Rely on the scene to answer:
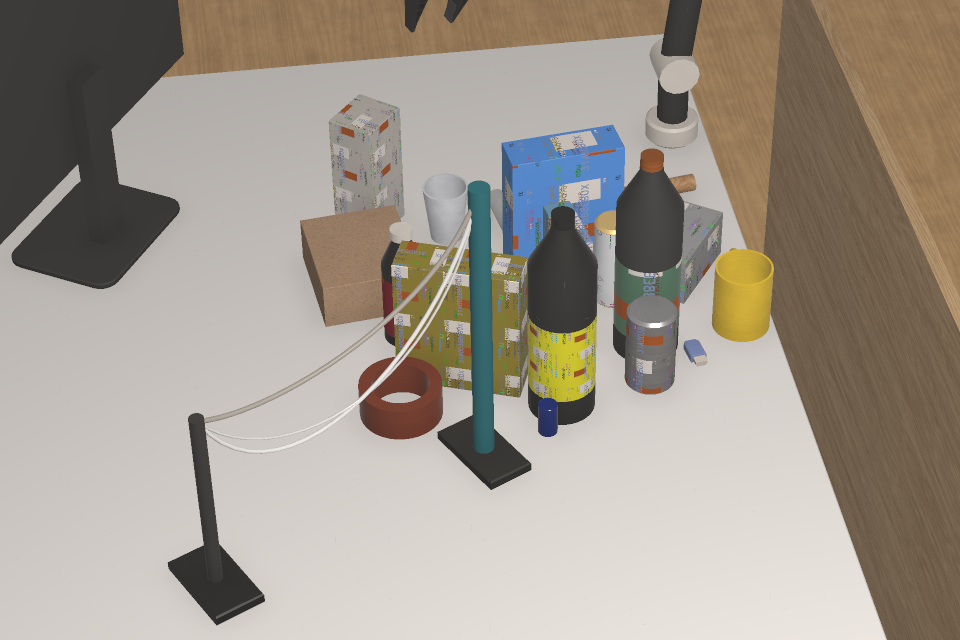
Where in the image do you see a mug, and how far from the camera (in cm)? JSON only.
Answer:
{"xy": [742, 295], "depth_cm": 318.8}

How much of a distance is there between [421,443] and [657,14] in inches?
89.66

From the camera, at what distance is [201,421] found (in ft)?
8.937

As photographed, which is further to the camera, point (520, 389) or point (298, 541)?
point (520, 389)

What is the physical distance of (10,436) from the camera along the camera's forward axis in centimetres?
311.6

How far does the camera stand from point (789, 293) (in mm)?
3987

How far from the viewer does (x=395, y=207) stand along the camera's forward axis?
337.3 centimetres

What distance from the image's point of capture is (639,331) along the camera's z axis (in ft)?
10.142

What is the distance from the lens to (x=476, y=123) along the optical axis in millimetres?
3645

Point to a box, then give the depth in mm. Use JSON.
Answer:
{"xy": [558, 179], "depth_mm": 3245}

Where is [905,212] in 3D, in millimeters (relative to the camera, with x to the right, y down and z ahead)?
(574, -145, 3236)

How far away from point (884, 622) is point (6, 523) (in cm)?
133.7

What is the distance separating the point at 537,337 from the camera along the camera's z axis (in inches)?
119.67

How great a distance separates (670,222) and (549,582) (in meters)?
0.498

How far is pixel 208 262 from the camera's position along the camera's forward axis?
3.391 metres

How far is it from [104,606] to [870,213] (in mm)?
1246

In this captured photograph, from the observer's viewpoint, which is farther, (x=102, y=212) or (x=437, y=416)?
(x=102, y=212)

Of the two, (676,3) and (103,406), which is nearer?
(103,406)

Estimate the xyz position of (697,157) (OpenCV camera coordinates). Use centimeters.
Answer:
(32.4, -24.2, 356.8)
